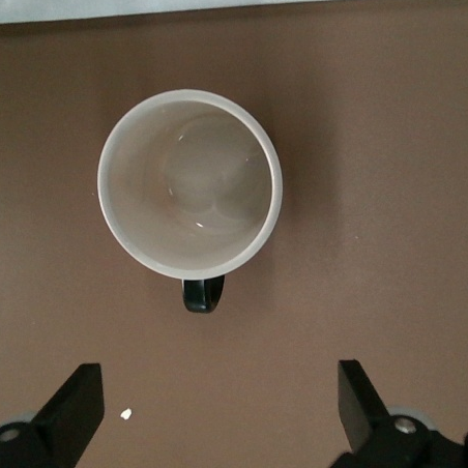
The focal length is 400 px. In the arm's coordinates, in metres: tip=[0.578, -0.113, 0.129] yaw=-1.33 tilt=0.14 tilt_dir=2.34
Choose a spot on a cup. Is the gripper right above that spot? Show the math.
Cup: pixel (191, 173)
Going straight down, the gripper lands at: (252, 269)
Offset right in the picture ≈ -0.043 m
Offset up in the picture ≈ 0.070 m
Picture right, in the arm's axes = (cos(yaw), sin(yaw)) = (cos(-1.33), sin(-1.33)) = (0.238, -0.971)
Picture up, in the arm's axes = (-sin(yaw), cos(yaw)) = (0.971, 0.238)
Move = offset right * picture right + offset up * picture up = -0.043 * (0.238, -0.971) + 0.070 * (0.971, 0.238) = (0.058, 0.058) m
Target = tip + move = (0.578, -0.113) + (0.058, 0.058) = (0.636, -0.055) m
Distance to move = sqrt(0.058^2 + 0.058^2) = 0.082 m
Lined up (within 0.02 m)? 0.082 >= 0.02, so no
